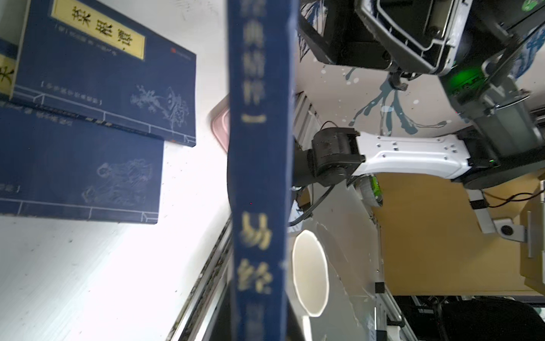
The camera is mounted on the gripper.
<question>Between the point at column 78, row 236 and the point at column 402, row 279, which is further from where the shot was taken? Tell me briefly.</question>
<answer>It would be the point at column 402, row 279.</answer>
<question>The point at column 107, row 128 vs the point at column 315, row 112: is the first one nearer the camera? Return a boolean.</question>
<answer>true</answer>
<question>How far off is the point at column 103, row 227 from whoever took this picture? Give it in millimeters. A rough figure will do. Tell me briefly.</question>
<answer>241 mm.</answer>
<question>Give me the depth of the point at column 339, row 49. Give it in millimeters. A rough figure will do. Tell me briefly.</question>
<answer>Approximately 235 mm.</answer>
